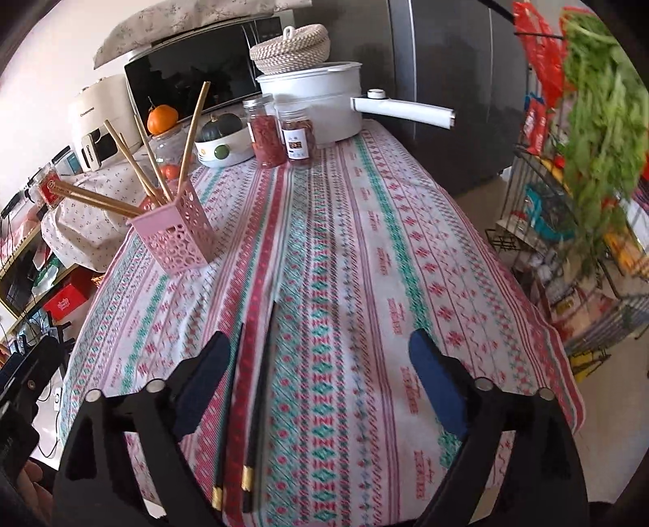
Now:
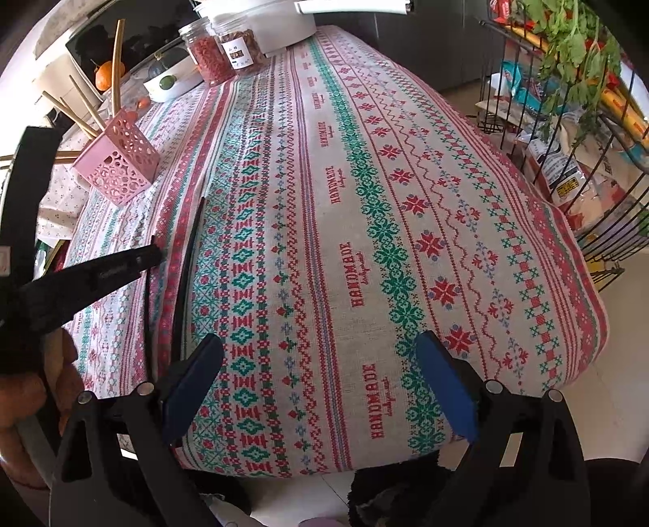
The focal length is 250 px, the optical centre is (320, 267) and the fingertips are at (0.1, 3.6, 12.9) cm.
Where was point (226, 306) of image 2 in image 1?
[306, 406]
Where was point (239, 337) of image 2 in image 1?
[321, 431]
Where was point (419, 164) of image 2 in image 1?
[458, 302]
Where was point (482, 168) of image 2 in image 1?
[502, 305]
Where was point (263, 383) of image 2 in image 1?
[341, 465]
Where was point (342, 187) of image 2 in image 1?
[403, 320]
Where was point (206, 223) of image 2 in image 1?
[280, 328]
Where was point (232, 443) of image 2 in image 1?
[305, 509]
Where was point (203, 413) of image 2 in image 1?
[280, 487]
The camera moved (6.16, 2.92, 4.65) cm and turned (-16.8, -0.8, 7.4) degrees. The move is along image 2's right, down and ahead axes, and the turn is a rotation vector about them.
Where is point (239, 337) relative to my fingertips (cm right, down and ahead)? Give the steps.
Same point in image 1: (321, 431)
Lens distortion: too large to triangulate
Depth by eye ≈ 13.5 cm
Right of the camera ≈ -4.6 cm
Down from the camera ≈ 4.0 cm
From the fingertips = (right, down, depth) − fingertips = (-4.6, 4.0, 13.5) − (0.1, 3.6, 12.9) = (-4.7, 0.4, 0.6) cm
Between the fingers? maybe
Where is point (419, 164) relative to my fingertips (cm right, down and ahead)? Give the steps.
Same point in image 1: (458, 302)
Lens distortion: too large to triangulate
Depth by eye ≈ 16.0 cm
Right of the camera ≈ 7.2 cm
Down from the camera ≈ -7.5 cm
From the fingertips = (right, down, depth) − fingertips = (7.2, -7.5, 16.0) − (0.1, 3.6, 12.9) = (7.1, -11.1, 3.1) cm
Between the fingers? no
